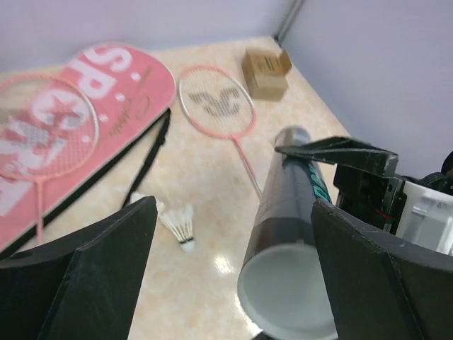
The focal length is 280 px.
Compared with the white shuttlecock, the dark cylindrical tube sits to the right in the photo.
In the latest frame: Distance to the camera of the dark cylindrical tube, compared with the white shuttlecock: closer.
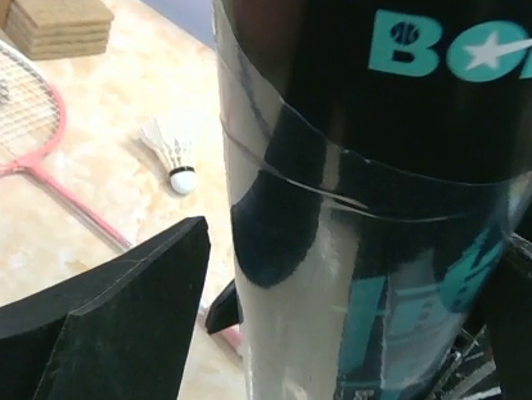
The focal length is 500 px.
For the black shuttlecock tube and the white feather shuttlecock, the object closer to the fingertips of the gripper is the black shuttlecock tube.
